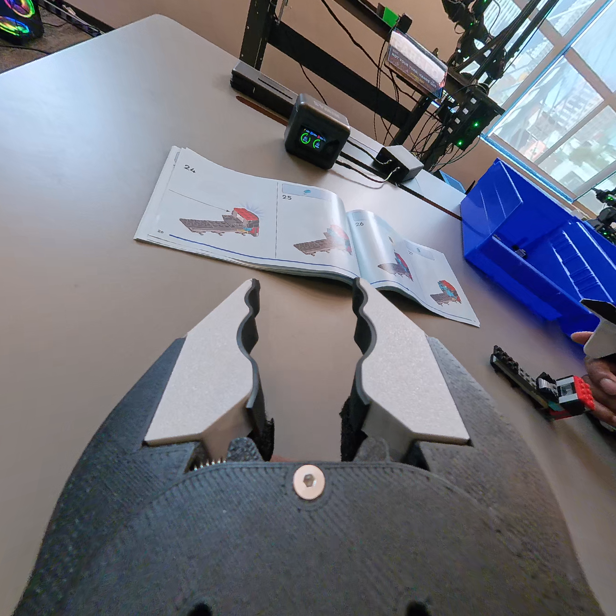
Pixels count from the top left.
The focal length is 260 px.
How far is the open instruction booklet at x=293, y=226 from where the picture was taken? ~249 millimetres
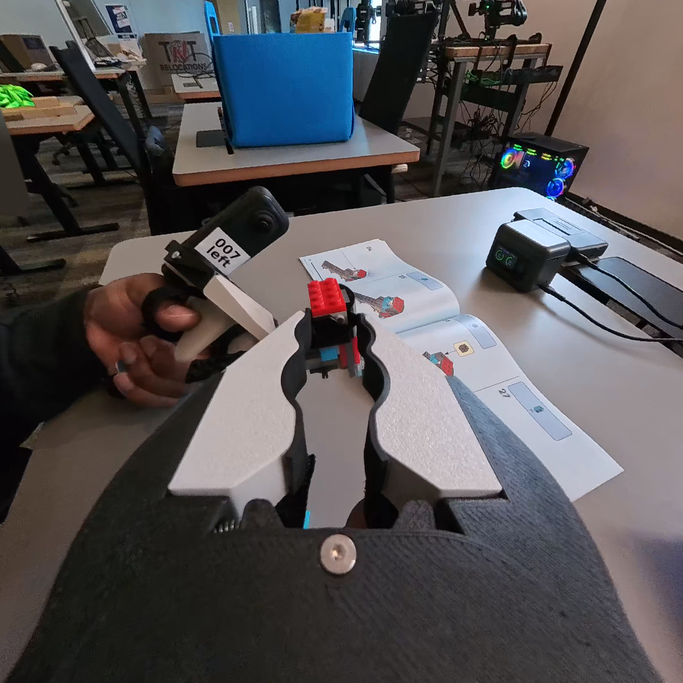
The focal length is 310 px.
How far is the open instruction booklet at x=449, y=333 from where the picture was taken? ~306 millimetres
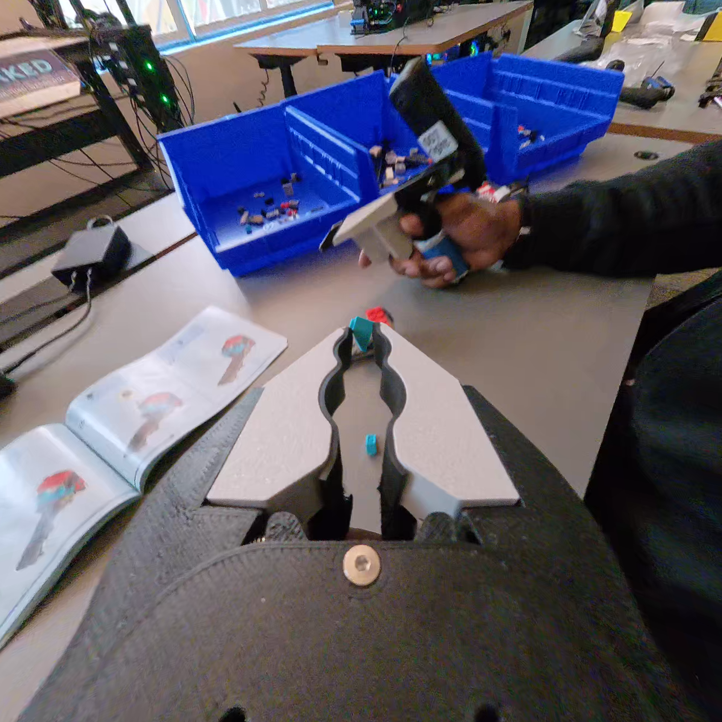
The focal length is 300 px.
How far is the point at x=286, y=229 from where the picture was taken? ~380 millimetres
